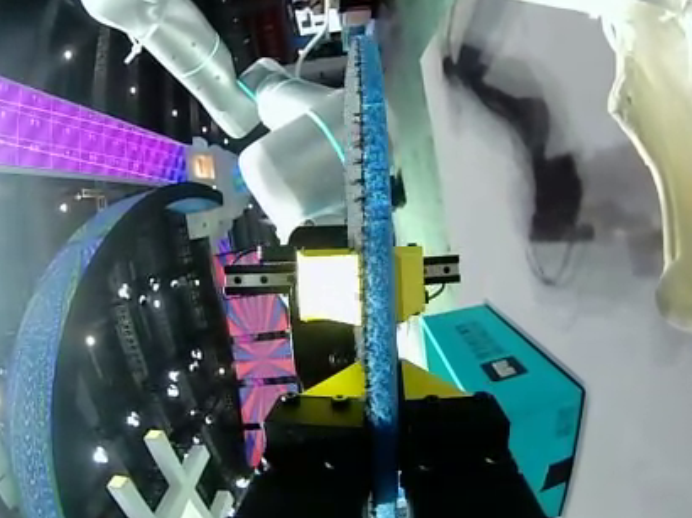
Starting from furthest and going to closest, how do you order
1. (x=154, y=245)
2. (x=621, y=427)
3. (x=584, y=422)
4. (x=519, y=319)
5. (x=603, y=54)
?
(x=154, y=245), (x=519, y=319), (x=584, y=422), (x=621, y=427), (x=603, y=54)

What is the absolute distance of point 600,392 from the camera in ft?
1.054

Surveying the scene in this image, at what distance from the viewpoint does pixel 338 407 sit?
0.267ft

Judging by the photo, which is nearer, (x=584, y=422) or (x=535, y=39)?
(x=535, y=39)

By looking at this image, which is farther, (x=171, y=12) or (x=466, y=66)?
(x=466, y=66)

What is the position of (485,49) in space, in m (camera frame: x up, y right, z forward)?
(0.328, 0.208, 0.459)

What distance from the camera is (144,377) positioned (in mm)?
4901

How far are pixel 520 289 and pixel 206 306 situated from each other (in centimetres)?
676.8

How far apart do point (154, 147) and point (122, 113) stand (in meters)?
0.841

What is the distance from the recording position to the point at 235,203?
6.565 meters

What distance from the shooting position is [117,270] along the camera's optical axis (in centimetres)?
464.6

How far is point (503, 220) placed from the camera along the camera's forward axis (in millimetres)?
544

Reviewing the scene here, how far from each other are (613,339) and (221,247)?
6.904 meters

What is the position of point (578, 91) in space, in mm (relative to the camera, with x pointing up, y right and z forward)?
(169, 230, 277)

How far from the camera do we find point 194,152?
6103mm

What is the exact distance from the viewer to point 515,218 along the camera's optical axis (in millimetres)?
496

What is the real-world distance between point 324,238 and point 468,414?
0.146 m
